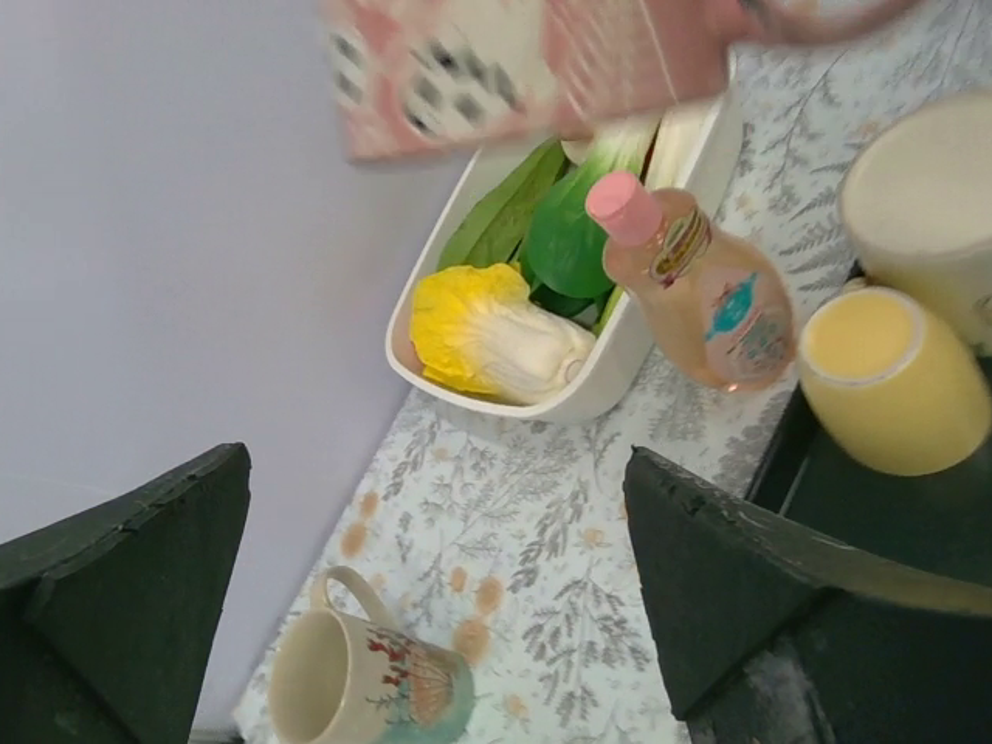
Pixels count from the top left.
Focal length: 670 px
<question>Would a robot be mistaken if it reported that the translucent pink mug at [459, 70] appears right of the pink-capped bottle at [701, 279] in the camera image?</question>
<answer>yes</answer>
<question>With x growing to the right, is centre_x minus the pink-capped bottle at [701, 279]'s x greater than zero?</question>
<answer>no</answer>
